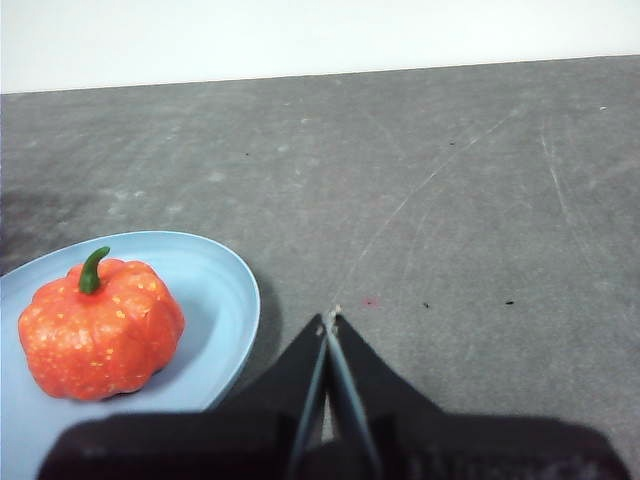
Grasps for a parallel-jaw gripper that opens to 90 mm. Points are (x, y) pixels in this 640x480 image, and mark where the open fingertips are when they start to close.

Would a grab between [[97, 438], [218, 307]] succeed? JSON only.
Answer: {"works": false, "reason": "slips"}

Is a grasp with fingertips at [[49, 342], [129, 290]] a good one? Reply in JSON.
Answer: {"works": false, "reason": "too_narrow"}

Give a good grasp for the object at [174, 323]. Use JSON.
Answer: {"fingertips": [[9, 364], [179, 282]]}

